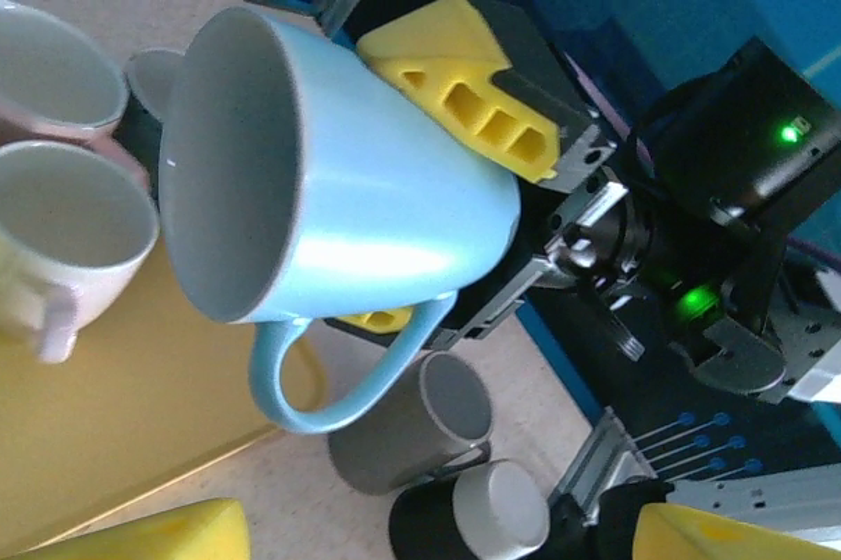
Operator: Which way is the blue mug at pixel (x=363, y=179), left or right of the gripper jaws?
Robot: left
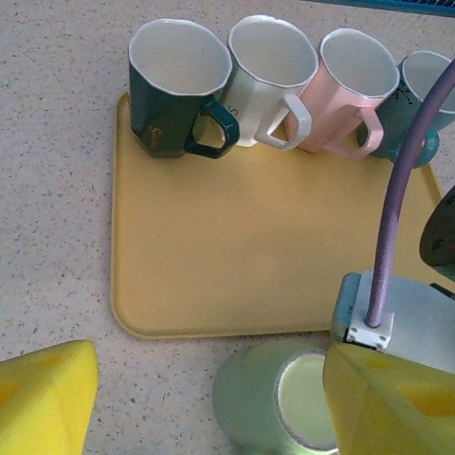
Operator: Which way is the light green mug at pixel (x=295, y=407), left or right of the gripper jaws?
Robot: right
